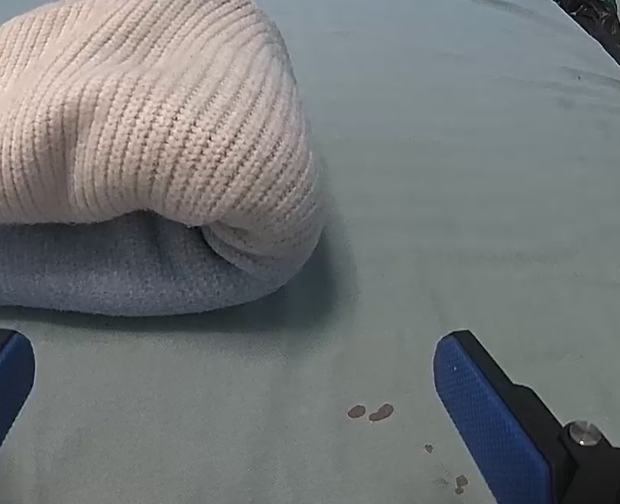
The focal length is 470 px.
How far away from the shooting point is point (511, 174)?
1.113 feet

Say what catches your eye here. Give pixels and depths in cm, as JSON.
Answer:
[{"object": "folded light-blue sweater", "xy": [79, 268], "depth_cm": 21.1}]

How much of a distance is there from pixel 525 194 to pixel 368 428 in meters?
0.21

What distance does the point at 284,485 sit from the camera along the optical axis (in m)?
0.20

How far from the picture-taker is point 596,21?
3.066ft

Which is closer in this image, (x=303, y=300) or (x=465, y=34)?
(x=303, y=300)

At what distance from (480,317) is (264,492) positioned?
15.0 centimetres

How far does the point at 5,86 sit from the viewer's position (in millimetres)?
165

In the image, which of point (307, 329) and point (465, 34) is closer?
point (307, 329)

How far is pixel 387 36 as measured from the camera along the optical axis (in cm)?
46.1

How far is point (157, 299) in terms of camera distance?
218 mm

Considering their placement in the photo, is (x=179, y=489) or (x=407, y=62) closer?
(x=179, y=489)

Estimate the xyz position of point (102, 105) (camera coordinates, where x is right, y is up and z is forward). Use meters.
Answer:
(-0.074, 0.053, 0.154)

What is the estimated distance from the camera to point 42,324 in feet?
0.76

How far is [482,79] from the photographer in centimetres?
42.5

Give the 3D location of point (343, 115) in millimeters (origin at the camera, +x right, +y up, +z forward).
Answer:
(28, 106, 363)

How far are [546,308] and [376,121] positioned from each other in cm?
19.2

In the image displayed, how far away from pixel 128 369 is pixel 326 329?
10.5cm
